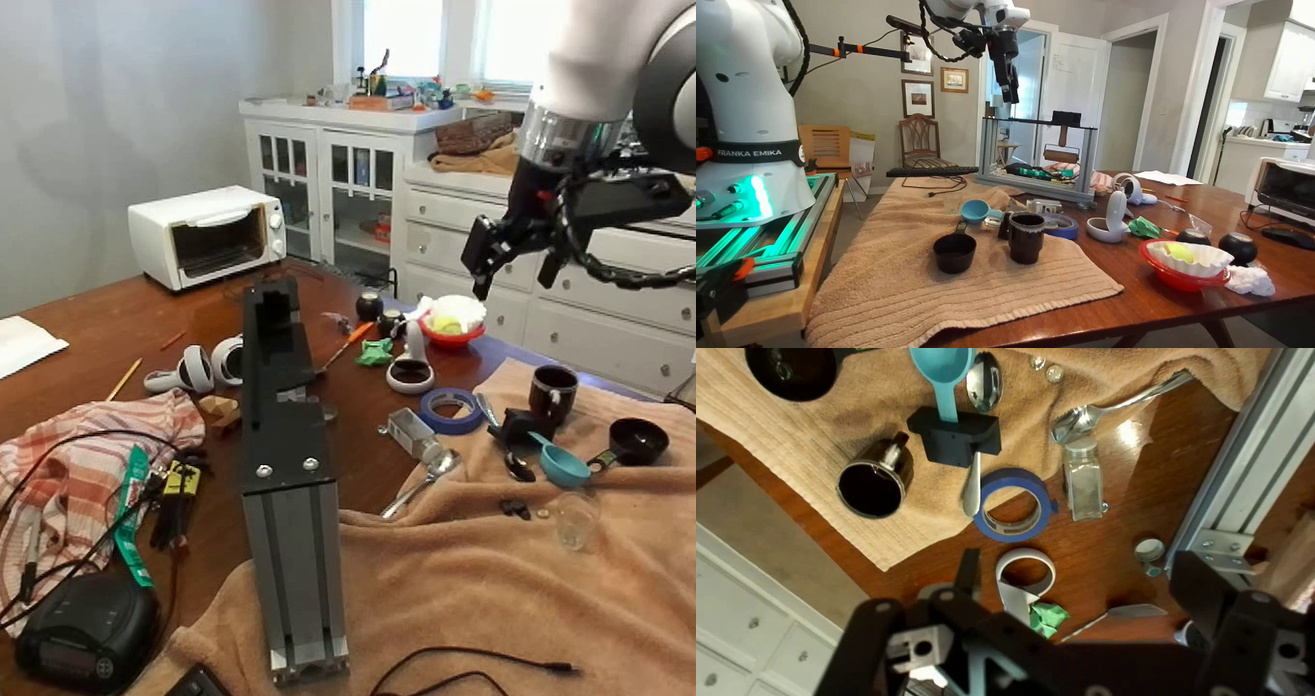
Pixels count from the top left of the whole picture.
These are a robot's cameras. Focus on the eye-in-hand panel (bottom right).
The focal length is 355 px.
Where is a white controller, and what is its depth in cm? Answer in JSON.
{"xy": [1025, 553], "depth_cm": 54.2}
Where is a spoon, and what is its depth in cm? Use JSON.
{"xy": [1075, 425], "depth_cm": 41.7}
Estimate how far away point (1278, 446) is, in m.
0.43
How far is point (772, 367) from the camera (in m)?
0.39
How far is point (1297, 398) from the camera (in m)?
0.40
